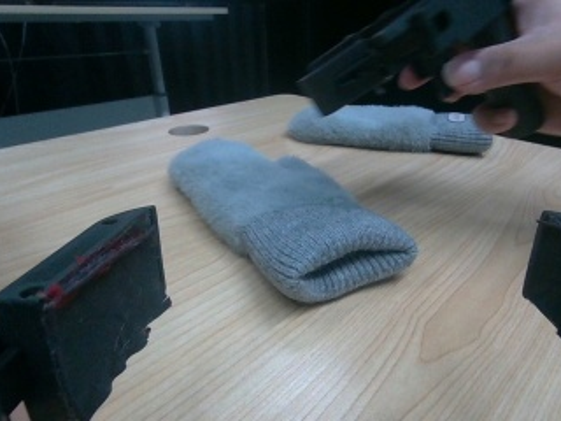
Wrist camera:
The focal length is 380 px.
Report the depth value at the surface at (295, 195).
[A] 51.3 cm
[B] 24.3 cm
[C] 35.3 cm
[B] 24.3 cm
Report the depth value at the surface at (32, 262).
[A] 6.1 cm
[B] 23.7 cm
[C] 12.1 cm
[B] 23.7 cm
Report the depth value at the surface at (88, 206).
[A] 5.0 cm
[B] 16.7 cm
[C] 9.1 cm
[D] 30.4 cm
[D] 30.4 cm
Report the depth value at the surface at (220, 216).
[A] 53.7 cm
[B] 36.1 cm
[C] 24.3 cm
[C] 24.3 cm
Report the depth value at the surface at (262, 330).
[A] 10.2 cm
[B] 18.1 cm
[B] 18.1 cm
